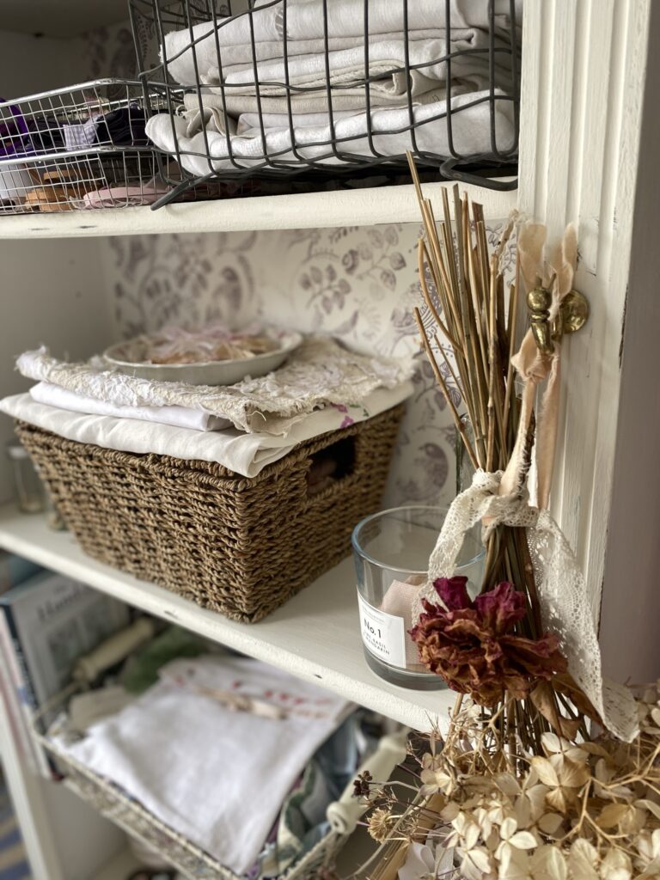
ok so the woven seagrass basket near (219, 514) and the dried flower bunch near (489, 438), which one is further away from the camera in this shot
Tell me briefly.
Probably the woven seagrass basket.
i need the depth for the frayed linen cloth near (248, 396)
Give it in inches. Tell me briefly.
Close to 27.8 inches.
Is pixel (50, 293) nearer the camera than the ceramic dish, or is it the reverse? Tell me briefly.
It's the ceramic dish.
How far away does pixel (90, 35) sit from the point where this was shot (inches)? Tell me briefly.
Pixel (90, 35) sits about 35.0 inches away.
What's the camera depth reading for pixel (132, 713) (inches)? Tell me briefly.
40.6 inches or so.
